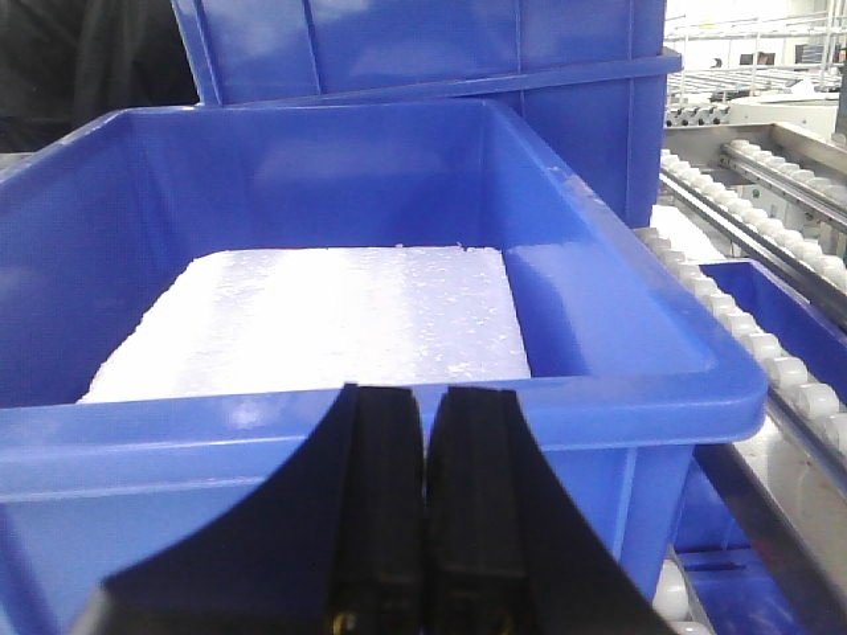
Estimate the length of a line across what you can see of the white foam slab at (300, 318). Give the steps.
True span ≈ 24.7 cm
Opposite edges: (137, 328), (513, 307)
Span in the image = √((513 - 137)² + (328 - 307)²) = 377 px
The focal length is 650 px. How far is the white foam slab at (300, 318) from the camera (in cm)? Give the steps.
Depth = focal length × true span / span in the image = 650 × 24.7 / 377 = 42.6 cm
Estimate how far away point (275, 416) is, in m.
0.177
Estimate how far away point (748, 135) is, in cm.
110.9
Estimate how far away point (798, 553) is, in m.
0.306
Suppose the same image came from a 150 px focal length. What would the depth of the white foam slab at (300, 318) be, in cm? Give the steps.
Depth = focal length × true span / span in the image = 150 × 24.7 / 377 = 9.8 cm
